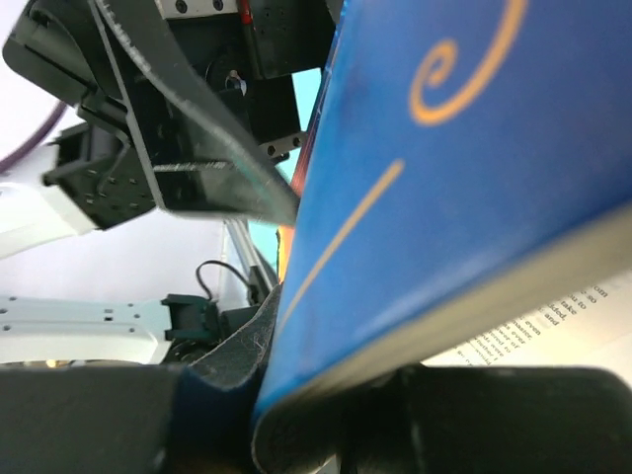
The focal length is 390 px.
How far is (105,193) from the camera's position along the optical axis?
27.4 centimetres

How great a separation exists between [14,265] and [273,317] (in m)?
0.72

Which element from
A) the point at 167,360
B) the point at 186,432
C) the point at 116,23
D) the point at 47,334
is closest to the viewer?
the point at 186,432

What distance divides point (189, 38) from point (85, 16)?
0.07 metres

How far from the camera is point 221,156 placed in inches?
6.15

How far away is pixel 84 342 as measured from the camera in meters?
0.40

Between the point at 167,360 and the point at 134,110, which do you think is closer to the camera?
the point at 134,110

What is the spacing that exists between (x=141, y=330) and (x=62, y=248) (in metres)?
0.37

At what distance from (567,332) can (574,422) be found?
0.552 feet

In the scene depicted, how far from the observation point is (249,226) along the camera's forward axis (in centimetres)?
63.0

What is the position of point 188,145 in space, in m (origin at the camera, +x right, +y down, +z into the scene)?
(-0.057, -0.041, 0.173)

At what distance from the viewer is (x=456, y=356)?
0.23 metres

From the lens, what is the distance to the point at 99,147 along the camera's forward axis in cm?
26.7

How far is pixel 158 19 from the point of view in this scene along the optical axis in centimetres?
15.3

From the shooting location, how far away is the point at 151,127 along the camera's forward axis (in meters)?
0.17

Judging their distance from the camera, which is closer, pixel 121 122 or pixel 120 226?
pixel 121 122

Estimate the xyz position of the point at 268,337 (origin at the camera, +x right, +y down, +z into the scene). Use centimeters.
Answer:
(-1.1, 2.4, 9.2)

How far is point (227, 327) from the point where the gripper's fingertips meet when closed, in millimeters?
364

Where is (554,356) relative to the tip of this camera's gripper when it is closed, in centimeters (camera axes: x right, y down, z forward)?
(11.2, 3.4, 2.7)

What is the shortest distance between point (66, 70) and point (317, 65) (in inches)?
5.87

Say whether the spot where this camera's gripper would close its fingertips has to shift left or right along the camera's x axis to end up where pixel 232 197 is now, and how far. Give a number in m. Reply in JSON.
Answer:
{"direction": "left", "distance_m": 0.033}

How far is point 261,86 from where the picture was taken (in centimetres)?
21.7

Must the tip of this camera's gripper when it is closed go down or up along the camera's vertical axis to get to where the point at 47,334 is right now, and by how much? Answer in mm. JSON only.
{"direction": "down", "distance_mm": 75}

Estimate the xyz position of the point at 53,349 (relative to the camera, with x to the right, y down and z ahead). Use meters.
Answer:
(-0.267, 0.114, 0.391)

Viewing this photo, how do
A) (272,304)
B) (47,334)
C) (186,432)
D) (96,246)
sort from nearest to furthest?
(186,432) < (272,304) < (47,334) < (96,246)

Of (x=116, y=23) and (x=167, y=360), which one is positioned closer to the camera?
(x=116, y=23)

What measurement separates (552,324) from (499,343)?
33mm
